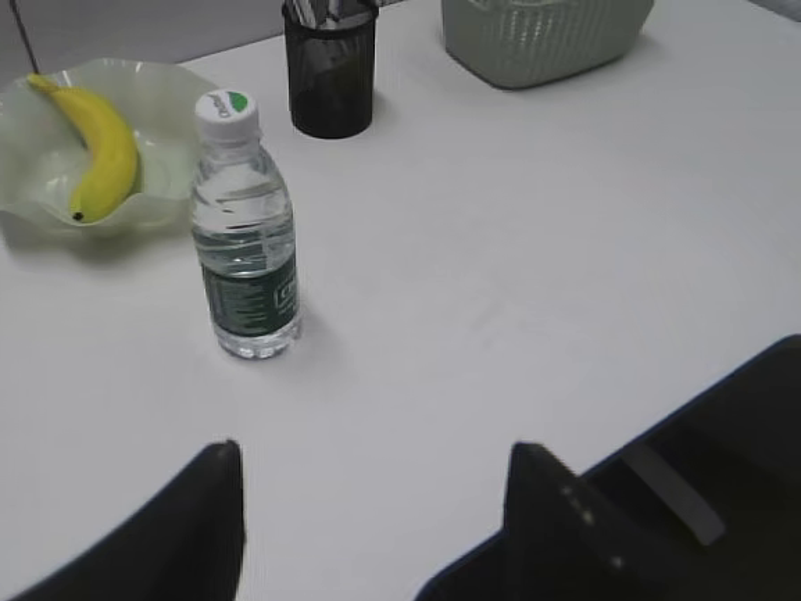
- In the real world, how wide is the bottle (mm)?
- 55 millimetres or so.
- what depth is the pen holder at (x=331, y=58) at
In mm, please.
- 571 millimetres.
